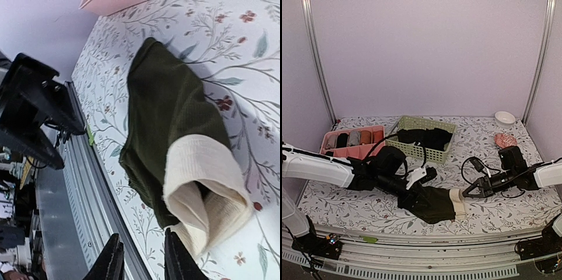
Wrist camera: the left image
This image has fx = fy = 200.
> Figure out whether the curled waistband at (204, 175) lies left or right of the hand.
Right.
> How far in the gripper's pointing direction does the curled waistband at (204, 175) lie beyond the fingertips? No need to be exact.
2 cm.
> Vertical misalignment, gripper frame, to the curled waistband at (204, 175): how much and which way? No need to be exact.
3 cm up.
